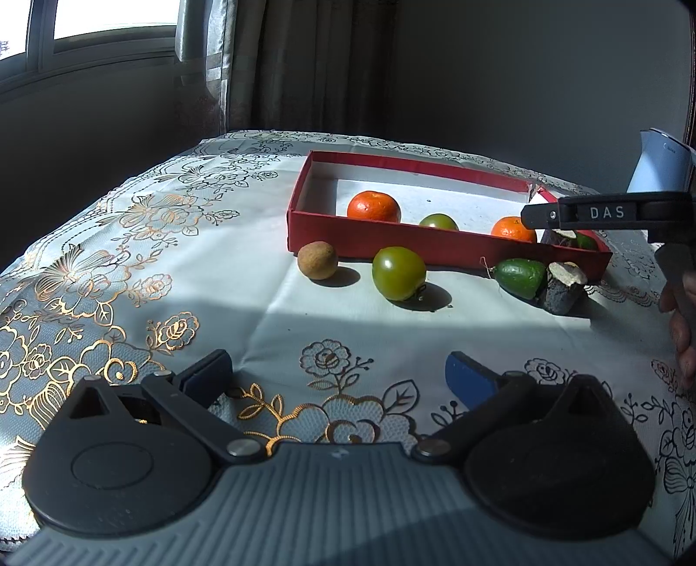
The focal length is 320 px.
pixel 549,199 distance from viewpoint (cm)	36
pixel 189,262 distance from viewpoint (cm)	22
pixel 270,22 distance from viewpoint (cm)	58
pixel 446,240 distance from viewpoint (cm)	23
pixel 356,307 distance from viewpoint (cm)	20
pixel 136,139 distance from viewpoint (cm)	63
